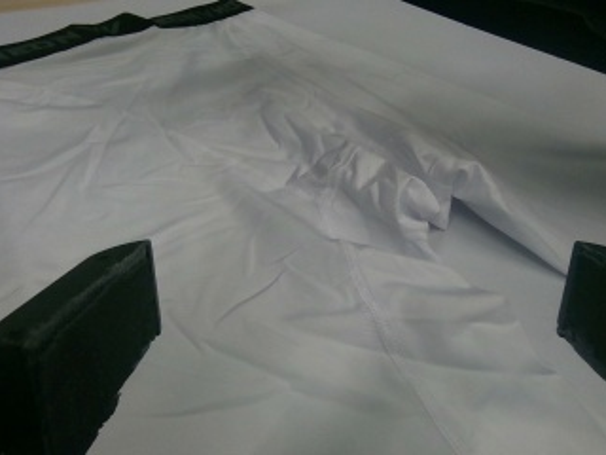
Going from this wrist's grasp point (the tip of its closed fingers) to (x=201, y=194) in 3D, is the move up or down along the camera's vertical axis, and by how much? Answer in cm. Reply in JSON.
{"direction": "up", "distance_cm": 2.5}

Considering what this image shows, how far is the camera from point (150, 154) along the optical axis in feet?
0.796

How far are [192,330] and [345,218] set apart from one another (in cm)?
9.7

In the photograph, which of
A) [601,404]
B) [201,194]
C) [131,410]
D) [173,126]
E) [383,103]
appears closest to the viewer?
[131,410]

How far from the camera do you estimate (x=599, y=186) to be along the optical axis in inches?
11.54

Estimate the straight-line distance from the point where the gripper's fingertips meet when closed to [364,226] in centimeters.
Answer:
10.4

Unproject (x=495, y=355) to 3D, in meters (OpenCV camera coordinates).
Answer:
(0.081, 0.054, 0.169)

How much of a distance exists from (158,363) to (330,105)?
0.231 m

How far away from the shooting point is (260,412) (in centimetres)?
14.7

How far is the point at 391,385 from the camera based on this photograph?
0.527 ft

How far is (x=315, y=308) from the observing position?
18.2 centimetres

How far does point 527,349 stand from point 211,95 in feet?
0.832

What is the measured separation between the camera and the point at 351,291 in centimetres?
18.9

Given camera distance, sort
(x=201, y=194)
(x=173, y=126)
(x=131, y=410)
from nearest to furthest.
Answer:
(x=131, y=410) → (x=201, y=194) → (x=173, y=126)

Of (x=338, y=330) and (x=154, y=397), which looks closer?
(x=154, y=397)

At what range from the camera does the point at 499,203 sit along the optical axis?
0.731ft

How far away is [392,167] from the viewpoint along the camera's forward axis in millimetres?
226

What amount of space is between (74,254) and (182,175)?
7.2 centimetres

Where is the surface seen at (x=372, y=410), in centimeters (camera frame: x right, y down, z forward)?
(2.6, 6.9, 15.3)

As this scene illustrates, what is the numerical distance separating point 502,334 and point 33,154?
0.253 m

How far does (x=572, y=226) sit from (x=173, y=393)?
0.821ft

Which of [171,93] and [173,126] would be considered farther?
[171,93]

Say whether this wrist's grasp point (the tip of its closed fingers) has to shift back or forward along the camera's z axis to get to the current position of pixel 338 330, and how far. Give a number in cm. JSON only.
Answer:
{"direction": "forward", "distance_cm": 6.2}

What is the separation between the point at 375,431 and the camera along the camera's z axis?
148 millimetres

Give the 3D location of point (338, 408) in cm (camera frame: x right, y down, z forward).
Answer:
(1.3, 6.7, 15.2)

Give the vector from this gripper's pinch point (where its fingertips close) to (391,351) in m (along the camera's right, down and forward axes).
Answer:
(0.022, 0.044, 0.058)

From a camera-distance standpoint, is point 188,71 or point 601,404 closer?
point 601,404
